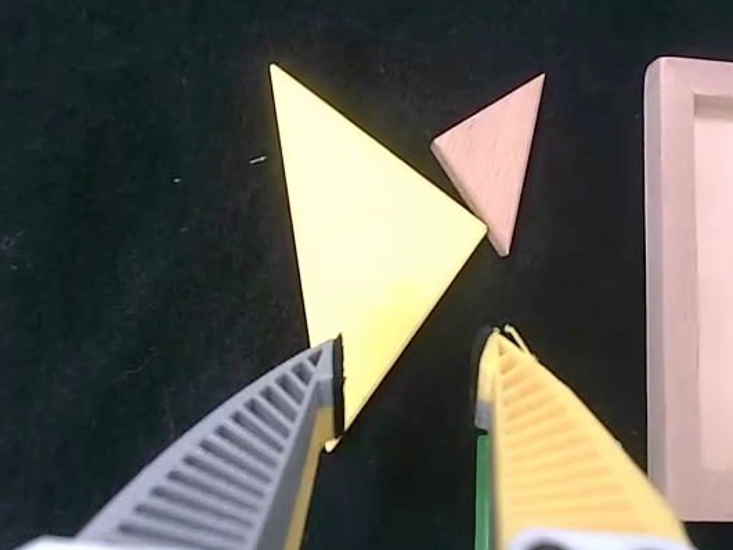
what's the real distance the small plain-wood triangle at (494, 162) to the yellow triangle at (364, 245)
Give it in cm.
approx 4.1 cm
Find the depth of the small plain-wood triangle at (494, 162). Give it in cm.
I'd estimate 16.4 cm.
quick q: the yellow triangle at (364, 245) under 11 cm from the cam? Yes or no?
no
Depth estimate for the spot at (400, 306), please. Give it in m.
I'd say 0.156 m.
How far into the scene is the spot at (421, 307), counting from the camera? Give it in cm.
15.7 cm.
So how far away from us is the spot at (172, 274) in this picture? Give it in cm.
Depth: 15.5 cm.
